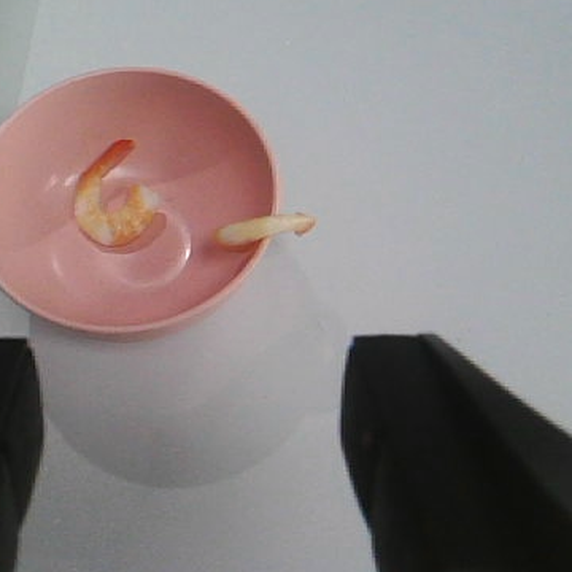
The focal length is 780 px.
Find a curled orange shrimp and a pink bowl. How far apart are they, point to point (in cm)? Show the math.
Curled orange shrimp: at (108, 228), depth ≈ 38.6 cm
Pink bowl: at (204, 156), depth ≈ 38.9 cm
Gap in the image plane ≈ 5.9 cm
Depth gap = 38.9 - 38.6 = 0.3 cm
Straight-line distance = √(gap in the image plane² + depth gap²) = √(5.9² + 0.3²) = 5.9 cm
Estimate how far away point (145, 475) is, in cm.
33.6
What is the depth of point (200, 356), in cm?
36.3
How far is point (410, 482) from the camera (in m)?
0.084
